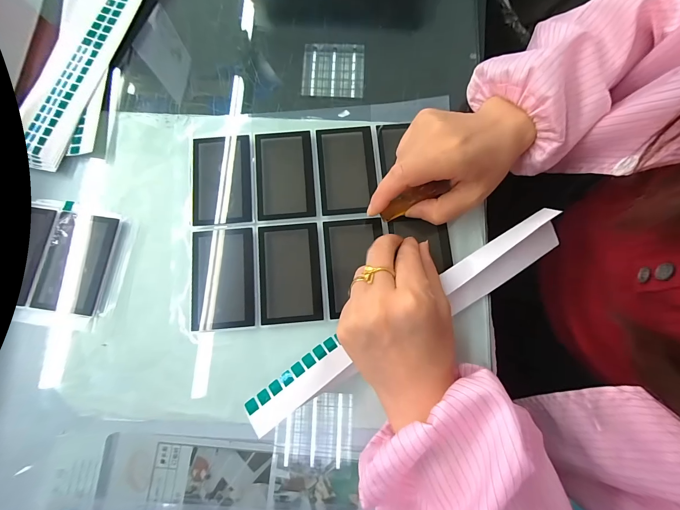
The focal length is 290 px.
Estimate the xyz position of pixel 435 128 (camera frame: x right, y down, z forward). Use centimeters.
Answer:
(7.0, -9.3, 21.7)

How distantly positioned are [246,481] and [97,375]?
0.489 ft

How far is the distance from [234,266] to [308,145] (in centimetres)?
13.3

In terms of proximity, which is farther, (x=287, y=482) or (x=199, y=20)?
(x=199, y=20)

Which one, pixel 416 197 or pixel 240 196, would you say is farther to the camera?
pixel 240 196

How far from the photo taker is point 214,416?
0.238 metres

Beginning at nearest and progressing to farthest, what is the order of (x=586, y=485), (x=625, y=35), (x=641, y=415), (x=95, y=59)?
(x=641, y=415), (x=625, y=35), (x=586, y=485), (x=95, y=59)

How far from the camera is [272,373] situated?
0.778ft

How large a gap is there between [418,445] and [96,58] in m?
0.438

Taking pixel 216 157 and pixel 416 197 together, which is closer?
pixel 416 197

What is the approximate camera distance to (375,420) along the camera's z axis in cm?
24.0

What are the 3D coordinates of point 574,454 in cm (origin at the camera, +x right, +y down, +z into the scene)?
(19.9, 16.9, 24.9)

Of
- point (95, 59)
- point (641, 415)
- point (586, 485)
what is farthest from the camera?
point (95, 59)

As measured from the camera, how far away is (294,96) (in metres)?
0.290

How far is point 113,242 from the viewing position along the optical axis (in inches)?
10.36

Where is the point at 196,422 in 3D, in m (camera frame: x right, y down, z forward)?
(-0.116, 0.135, 0.238)

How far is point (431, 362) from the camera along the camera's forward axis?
7.53 inches

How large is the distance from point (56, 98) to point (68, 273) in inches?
6.88

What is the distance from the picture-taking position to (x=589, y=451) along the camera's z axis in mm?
234

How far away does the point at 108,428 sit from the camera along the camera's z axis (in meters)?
0.237

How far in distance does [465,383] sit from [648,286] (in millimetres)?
163

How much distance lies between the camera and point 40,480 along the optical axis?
0.332m

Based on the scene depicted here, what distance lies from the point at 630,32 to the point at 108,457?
529 millimetres
